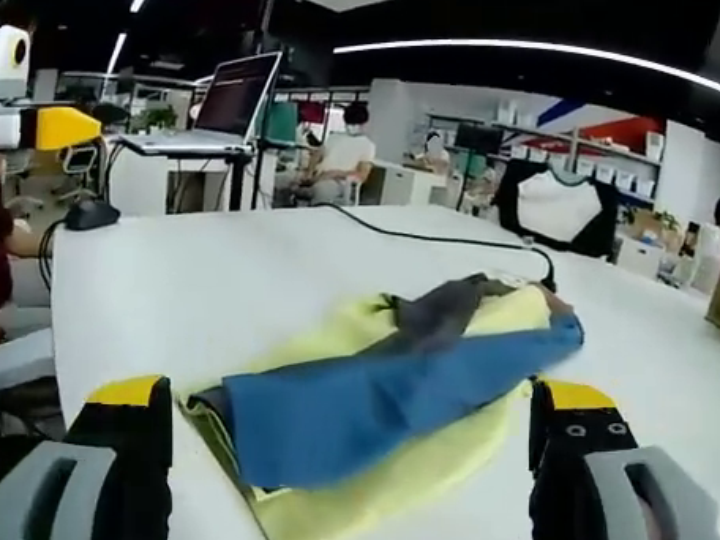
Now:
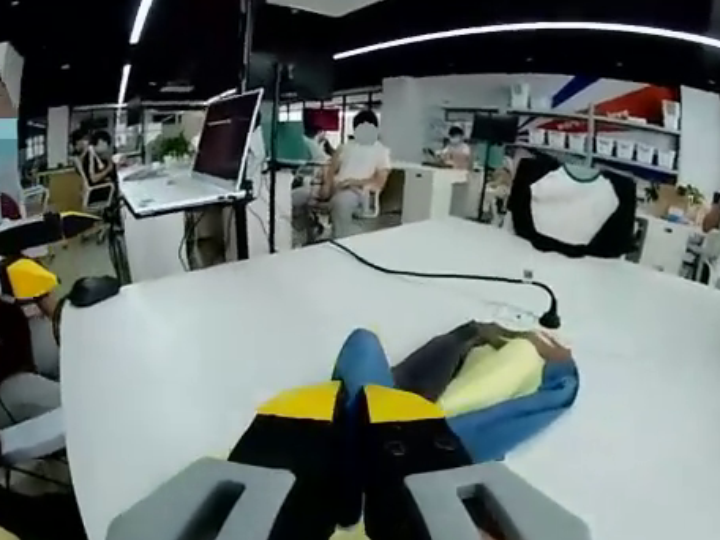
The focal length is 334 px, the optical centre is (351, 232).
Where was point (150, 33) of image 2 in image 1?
[152, 5]
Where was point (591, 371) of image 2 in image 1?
[590, 329]
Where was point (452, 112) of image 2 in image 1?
[437, 120]
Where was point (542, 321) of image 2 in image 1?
[542, 282]
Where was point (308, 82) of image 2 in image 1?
[305, 69]
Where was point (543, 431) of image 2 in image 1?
[562, 365]
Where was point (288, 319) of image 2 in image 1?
[298, 258]
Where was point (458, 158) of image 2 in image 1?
[439, 164]
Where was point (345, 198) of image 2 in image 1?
[327, 186]
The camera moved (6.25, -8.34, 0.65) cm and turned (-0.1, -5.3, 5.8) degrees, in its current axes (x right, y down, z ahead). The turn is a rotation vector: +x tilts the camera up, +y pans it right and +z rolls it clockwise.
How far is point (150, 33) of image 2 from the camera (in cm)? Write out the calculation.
In image 1: (152, 5)
Lens distortion: too large to triangulate
Depth by eye ≈ 343.1 cm
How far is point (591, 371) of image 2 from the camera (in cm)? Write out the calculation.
In image 1: (590, 329)
Lens distortion: too large to triangulate
Depth by eye ≈ 31.7 cm
